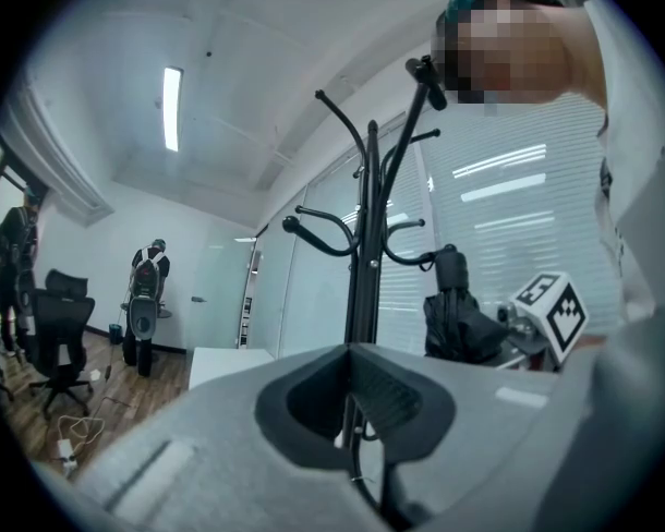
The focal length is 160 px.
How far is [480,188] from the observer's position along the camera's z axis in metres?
0.436

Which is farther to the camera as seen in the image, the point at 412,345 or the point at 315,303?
the point at 315,303

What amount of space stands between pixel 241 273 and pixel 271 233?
3.418 ft

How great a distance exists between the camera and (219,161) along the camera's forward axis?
2.130 metres

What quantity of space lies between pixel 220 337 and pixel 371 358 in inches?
114.24

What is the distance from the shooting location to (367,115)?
3.302ft

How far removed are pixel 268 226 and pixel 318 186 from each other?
984mm

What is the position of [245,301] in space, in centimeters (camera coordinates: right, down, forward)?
(-122.9, 50.4, 216.4)

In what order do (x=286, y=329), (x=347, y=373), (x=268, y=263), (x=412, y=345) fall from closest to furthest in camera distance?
(x=347, y=373), (x=412, y=345), (x=286, y=329), (x=268, y=263)

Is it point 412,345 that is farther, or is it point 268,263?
point 268,263

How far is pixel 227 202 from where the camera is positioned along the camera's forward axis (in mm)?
2479

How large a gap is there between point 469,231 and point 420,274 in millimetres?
229

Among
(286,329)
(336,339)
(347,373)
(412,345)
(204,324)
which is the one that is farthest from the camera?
(204,324)

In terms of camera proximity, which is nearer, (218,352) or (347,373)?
(347,373)

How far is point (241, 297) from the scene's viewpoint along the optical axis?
2280 mm

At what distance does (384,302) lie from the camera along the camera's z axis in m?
0.634

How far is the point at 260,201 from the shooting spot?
268.3 cm

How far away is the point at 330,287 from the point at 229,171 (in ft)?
9.380

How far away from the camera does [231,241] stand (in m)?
2.401

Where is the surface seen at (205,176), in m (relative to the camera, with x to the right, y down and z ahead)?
(-2.305, -1.615, 2.334)

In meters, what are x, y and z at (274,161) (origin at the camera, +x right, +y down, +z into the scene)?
(-0.898, -1.586, 2.192)

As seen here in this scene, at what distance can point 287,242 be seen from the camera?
4.457 ft

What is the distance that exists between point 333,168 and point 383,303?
1079 mm
